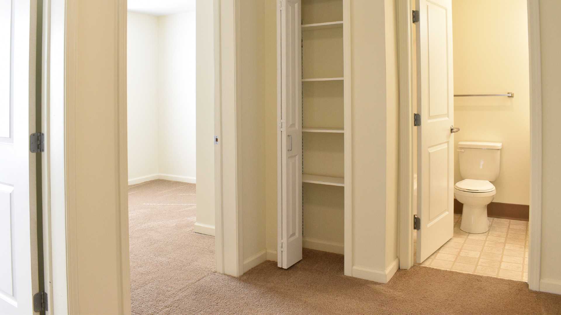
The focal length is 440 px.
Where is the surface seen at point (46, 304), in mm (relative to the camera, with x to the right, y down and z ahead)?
(-1080, 676, 2031)

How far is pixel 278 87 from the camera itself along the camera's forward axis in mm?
3008

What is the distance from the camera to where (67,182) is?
1875 mm

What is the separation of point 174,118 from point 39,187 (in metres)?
4.92

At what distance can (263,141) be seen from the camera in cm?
338

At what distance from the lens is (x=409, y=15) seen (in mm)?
3062

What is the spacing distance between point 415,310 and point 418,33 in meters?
1.90

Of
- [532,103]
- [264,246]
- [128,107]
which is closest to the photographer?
[532,103]

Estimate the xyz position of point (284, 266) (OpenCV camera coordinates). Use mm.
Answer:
(26, 783, 3174)

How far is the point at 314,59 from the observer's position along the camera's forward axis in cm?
349

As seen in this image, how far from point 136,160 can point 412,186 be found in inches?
185

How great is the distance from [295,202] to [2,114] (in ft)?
6.25

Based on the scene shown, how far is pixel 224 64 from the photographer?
304cm

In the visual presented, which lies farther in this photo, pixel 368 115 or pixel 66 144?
pixel 368 115

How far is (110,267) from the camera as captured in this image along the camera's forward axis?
6.84ft

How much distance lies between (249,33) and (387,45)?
0.97 meters

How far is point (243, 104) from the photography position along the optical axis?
3.11 metres

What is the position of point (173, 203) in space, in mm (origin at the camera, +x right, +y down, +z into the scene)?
(-1303, 559, 5395)

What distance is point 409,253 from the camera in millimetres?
3180

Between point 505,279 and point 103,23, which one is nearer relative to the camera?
point 103,23

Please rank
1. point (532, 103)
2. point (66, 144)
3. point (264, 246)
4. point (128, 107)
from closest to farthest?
point (66, 144) < point (532, 103) < point (264, 246) < point (128, 107)

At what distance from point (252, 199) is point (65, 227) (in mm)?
1543

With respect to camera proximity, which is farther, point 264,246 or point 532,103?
point 264,246
